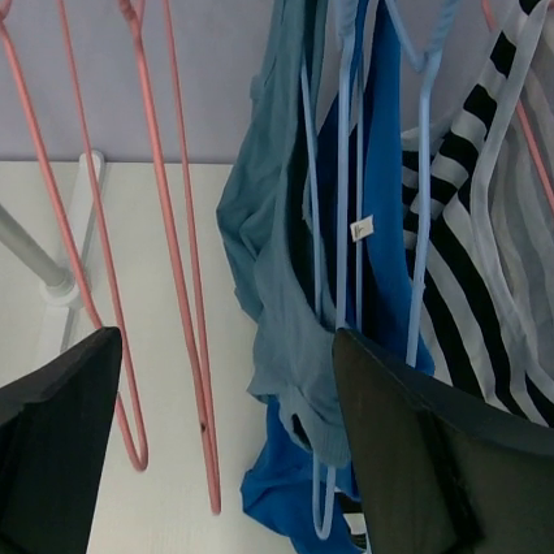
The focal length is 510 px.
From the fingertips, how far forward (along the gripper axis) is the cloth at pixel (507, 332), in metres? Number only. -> 0.113
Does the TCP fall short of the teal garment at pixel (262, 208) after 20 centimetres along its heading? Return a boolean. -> true
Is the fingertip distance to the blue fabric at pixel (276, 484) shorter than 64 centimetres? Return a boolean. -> true
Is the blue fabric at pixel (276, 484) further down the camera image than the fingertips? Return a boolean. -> true
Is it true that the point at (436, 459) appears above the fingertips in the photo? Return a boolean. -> false
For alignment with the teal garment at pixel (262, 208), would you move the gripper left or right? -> right
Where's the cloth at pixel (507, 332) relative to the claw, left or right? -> right
